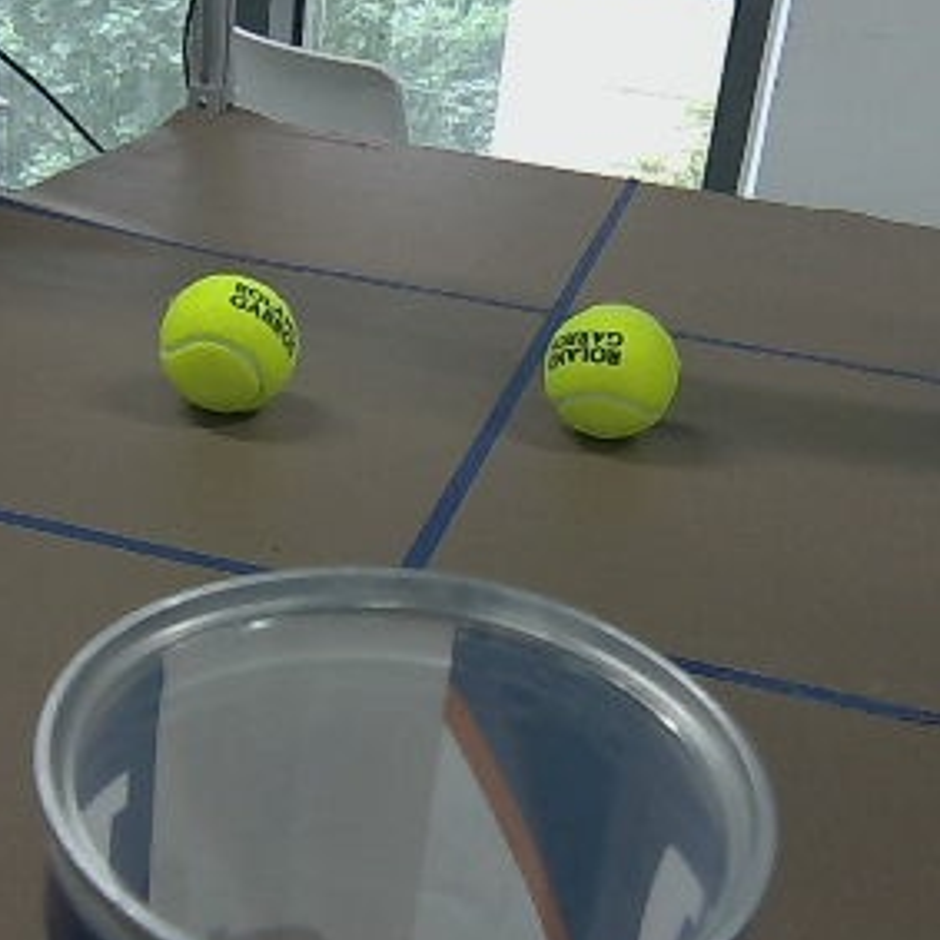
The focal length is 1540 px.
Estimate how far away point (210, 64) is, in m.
1.362
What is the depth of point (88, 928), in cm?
14.6
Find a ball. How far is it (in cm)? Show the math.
Location: (227, 340)
Endpoints: (229, 274), (229, 413)
Span in the image = 413 - 274 = 139 px
Actual span ≈ 6.8 cm
Distance = focal length * actual span / span in the image = 1540 * 6.8 / 139 = 75.3 cm
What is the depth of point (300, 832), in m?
0.206
